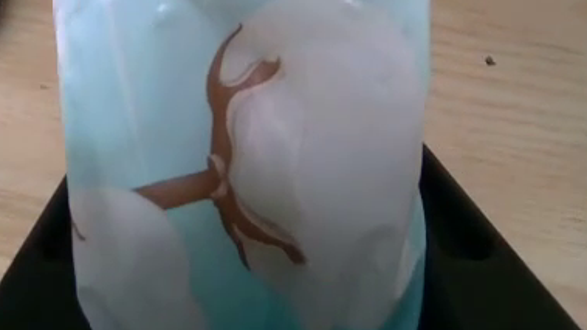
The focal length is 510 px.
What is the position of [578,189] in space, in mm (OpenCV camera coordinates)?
(97, 8, 194)

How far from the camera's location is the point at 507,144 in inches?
7.64

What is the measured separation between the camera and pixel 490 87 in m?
0.20

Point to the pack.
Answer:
(222, 36)

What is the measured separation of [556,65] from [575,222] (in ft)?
0.18

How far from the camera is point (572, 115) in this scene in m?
0.20

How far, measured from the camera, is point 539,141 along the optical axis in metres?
0.20

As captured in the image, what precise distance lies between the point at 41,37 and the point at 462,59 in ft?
0.52

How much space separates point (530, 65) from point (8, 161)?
0.19 m

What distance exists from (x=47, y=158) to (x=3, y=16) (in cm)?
6.0

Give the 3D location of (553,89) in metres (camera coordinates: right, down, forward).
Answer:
(0.092, -0.028, 0.198)

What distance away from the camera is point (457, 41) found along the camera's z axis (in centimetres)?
19.9

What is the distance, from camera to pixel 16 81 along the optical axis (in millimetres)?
175

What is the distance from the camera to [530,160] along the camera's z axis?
194mm

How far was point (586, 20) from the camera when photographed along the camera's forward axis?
20.3cm
